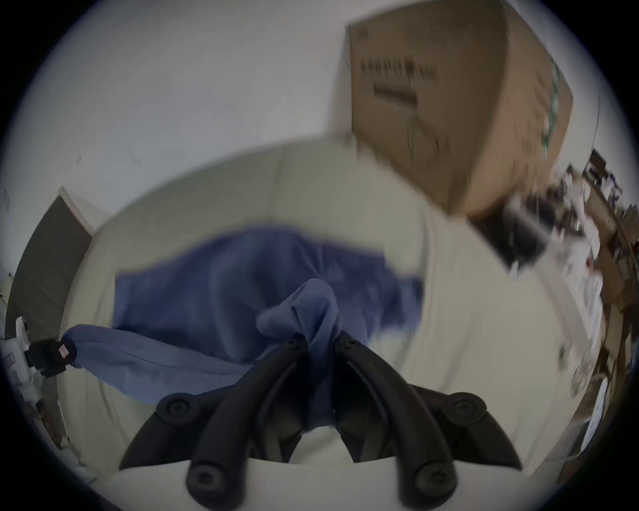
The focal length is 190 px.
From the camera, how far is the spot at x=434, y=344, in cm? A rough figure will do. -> The depth is 18 cm.
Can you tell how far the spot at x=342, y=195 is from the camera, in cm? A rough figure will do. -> 36 cm.
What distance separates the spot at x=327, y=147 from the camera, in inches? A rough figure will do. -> Close to 21 in.
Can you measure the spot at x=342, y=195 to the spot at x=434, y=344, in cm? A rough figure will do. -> I get 30 cm.
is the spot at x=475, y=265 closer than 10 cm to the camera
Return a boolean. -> false
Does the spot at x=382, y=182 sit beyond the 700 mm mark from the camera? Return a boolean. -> false
